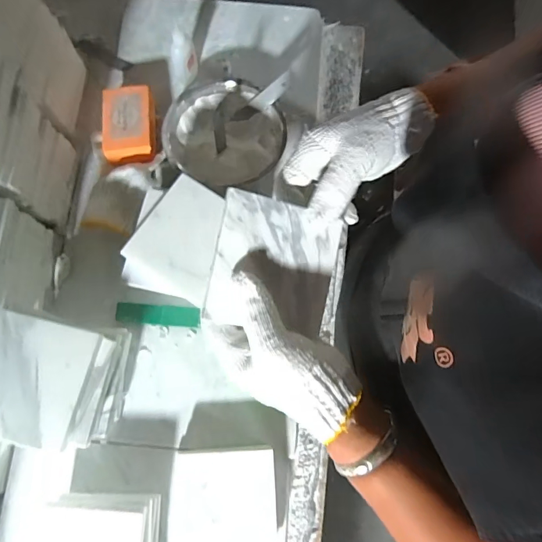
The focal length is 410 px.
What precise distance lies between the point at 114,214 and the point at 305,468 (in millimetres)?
362

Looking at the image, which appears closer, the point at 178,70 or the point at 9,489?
the point at 9,489

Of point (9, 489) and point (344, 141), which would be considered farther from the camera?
point (9, 489)

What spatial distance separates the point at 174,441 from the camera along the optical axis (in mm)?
451

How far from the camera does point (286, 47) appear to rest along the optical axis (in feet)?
1.87

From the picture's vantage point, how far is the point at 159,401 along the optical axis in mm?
460

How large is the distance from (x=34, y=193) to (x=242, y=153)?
0.770 feet

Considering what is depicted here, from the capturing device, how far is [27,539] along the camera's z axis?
42.1 centimetres

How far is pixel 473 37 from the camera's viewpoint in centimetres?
161.2

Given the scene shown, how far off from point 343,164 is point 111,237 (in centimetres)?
32.1

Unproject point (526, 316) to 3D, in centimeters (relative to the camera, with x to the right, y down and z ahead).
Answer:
(11.0, 2.0, 17.4)

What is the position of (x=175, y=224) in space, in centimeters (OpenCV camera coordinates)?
(-9.4, -4.5, 39.8)

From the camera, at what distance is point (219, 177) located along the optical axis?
19.23 inches

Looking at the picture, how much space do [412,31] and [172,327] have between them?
163.3 cm

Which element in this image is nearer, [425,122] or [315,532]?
[425,122]

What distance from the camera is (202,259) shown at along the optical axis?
0.39 m

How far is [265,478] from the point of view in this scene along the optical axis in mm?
423

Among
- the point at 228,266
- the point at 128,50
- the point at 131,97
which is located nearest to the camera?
the point at 228,266

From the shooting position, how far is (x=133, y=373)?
0.47 metres

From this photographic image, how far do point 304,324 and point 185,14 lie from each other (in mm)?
498

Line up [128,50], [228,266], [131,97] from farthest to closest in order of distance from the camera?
[128,50] → [131,97] → [228,266]

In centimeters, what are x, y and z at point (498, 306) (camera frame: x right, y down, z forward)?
(10.3, 1.6, 18.3)

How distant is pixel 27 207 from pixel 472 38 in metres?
1.81
